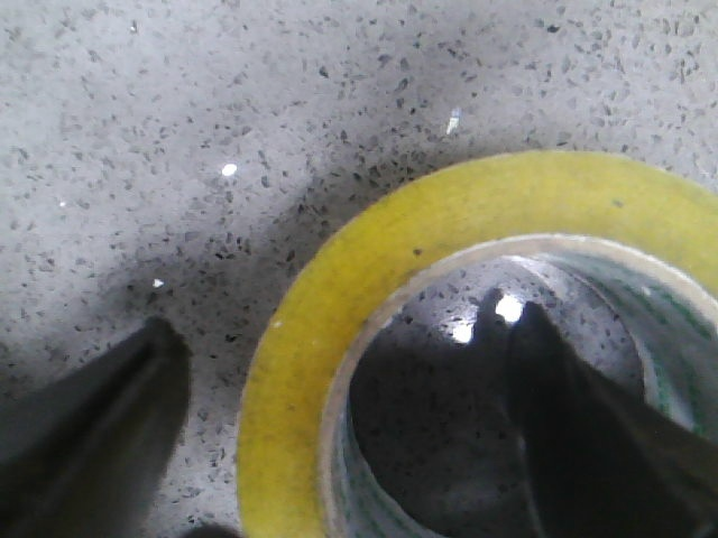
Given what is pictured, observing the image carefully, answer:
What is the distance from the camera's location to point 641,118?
0.473ft

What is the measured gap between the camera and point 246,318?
14.7 cm

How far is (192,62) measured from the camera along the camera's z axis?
15.0cm

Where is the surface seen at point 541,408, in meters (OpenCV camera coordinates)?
(0.033, 0.030, 0.100)

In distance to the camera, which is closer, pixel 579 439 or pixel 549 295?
pixel 579 439

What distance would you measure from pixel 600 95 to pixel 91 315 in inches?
5.79

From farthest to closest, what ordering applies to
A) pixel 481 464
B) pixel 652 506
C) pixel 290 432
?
pixel 481 464 → pixel 290 432 → pixel 652 506

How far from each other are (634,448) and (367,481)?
8.1 cm

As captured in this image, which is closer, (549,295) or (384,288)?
(384,288)

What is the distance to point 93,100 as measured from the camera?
0.151m

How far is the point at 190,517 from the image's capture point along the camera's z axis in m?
0.147

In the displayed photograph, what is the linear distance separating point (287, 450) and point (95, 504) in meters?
0.032

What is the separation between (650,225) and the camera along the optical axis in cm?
9.7

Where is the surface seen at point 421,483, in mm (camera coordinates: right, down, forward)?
(16, 62, 144)

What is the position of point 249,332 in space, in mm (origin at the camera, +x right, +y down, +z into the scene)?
(-29, 24, 147)

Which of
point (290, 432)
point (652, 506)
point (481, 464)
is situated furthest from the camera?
point (481, 464)

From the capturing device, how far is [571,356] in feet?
0.309

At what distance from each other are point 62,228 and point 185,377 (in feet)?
0.236

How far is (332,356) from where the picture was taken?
0.098 meters

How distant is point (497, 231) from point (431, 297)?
51 millimetres

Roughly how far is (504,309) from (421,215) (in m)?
0.057

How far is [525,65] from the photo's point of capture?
14.6cm

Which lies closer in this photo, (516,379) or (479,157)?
(516,379)
